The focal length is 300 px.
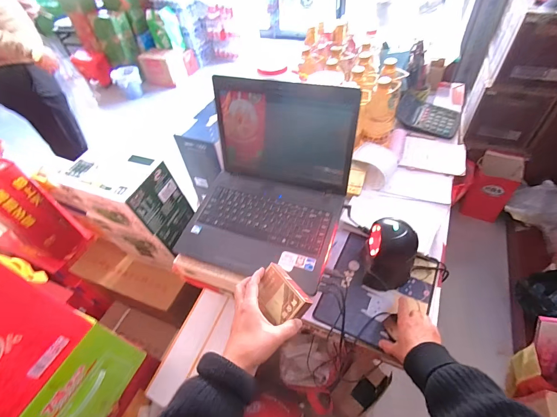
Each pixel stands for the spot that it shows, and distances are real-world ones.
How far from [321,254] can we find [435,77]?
3.210 feet

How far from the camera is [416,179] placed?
860mm

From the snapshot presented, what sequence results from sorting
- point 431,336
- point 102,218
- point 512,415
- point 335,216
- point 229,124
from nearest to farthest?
point 512,415, point 431,336, point 335,216, point 102,218, point 229,124

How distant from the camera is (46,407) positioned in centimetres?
55.6

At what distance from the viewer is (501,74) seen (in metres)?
1.439

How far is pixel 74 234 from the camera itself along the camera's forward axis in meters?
1.245

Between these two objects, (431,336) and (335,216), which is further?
(335,216)

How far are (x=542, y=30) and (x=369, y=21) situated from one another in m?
1.014

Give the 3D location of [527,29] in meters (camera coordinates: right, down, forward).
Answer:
(1.062, -0.763, 1.271)

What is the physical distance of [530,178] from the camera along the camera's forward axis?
1662 mm

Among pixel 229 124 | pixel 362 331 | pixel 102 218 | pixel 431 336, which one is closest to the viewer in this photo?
pixel 431 336

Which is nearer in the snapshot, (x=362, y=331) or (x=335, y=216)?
(x=362, y=331)

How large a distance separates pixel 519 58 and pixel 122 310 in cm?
206.4

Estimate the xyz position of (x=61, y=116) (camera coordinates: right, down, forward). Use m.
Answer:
(-1.283, -0.547, 1.765)

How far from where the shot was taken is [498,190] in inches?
62.76

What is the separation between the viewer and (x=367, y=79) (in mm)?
901

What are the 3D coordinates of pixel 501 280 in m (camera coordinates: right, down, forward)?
(1.191, 0.386, 1.590)

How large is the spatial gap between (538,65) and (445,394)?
5.348ft

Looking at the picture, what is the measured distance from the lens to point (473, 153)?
1693 mm

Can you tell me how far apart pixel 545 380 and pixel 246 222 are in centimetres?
112.7

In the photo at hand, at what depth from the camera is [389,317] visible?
0.600 m

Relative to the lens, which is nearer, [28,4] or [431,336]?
[431,336]

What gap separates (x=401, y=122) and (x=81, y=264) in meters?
1.275
